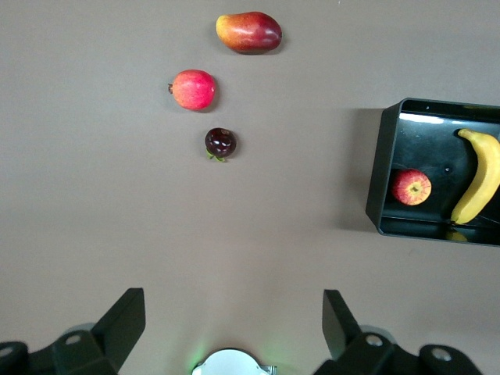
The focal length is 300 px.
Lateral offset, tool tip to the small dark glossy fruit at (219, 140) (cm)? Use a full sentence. In the left-right direction, the small dark glossy fruit at (219, 140) is displaced from the claw by 5.2 cm to the left.
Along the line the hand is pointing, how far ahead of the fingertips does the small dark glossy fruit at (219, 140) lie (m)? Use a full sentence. The fingertips would come level with the small dark glossy fruit at (219, 140) after a forward move of 0.423 m.
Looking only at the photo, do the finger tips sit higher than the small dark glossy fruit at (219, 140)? No.
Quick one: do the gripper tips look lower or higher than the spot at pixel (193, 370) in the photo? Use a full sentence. The gripper tips are higher in the photo.
